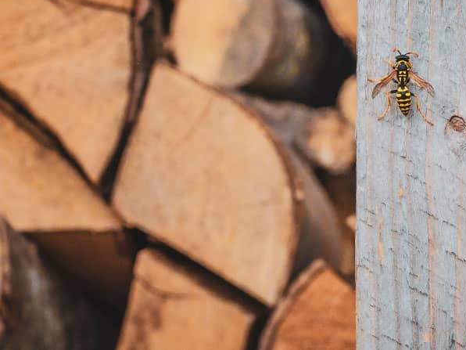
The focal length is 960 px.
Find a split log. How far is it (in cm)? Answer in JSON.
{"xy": [216, 187], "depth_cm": 52.4}
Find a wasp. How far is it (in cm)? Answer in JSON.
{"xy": [402, 83], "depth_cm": 26.1}
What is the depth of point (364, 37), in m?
0.268
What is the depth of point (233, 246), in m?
0.517
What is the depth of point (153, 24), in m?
0.576
